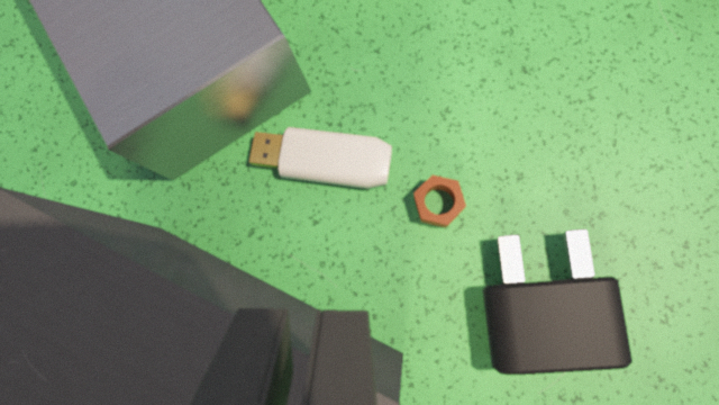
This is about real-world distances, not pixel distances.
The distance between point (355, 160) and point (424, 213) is 3.1 centimeters.
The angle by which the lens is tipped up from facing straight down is 12 degrees.
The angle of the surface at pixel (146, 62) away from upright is 90 degrees.
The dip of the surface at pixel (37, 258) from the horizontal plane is 0 degrees.
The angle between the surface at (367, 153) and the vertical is 89 degrees.
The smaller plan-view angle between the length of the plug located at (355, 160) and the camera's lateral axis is 9 degrees.
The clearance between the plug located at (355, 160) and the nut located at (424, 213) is 1.1 centimeters.
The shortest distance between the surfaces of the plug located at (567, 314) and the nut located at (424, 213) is 1.5 centimeters.
